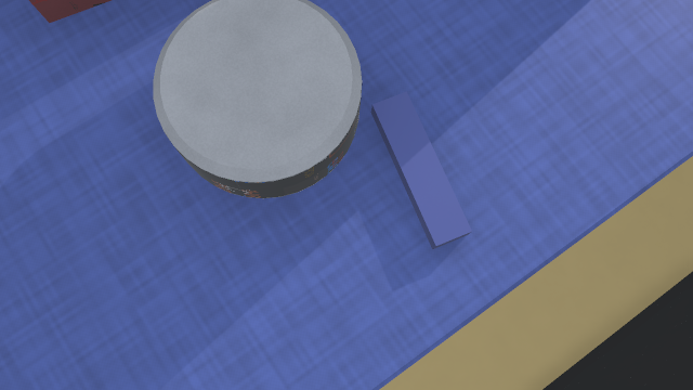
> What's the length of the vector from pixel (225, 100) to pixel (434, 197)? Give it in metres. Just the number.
0.096
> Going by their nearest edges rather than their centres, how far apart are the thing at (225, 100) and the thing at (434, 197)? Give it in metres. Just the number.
0.005
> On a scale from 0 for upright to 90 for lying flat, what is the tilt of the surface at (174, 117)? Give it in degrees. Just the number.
88
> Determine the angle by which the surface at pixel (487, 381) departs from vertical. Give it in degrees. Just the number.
90
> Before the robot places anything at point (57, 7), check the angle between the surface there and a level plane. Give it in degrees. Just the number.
90
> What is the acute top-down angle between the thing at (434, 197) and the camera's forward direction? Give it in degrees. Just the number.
27
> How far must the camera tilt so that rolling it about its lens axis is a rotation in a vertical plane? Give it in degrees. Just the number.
76
